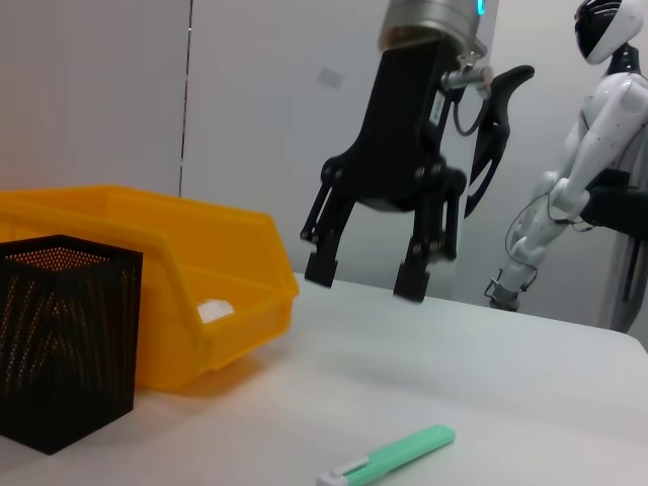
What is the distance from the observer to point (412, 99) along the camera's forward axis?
0.43 meters

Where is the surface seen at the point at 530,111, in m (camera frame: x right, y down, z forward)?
(0.797, -0.502, 2.328)

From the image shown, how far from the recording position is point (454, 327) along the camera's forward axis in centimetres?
66.3

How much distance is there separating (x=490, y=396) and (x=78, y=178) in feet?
1.49

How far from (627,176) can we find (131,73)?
153.7 cm

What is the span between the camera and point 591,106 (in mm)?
1798

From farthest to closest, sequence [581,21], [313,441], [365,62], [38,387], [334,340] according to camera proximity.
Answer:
[581,21]
[365,62]
[334,340]
[313,441]
[38,387]

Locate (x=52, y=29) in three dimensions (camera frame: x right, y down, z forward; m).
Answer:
(-0.243, -0.198, 0.572)

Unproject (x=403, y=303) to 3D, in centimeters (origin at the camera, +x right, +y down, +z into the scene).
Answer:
(10.3, 6.9, 73.3)

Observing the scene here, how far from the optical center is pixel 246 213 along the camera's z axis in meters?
0.53

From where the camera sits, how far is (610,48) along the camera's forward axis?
1.78 metres

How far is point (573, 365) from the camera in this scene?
594 mm

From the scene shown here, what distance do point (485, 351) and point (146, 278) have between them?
1.128 feet

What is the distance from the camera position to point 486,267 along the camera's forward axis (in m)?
2.48

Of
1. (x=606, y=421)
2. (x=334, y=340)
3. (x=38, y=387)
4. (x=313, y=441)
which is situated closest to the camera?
(x=38, y=387)

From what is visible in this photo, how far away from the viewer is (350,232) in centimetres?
84.6

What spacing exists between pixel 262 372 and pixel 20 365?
0.636 feet

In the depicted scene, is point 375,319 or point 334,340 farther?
point 375,319

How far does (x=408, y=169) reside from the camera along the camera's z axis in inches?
16.84

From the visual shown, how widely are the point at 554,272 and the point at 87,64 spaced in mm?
2119

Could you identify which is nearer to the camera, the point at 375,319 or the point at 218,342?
the point at 218,342

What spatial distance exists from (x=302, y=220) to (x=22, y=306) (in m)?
0.53

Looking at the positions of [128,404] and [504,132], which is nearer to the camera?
[128,404]
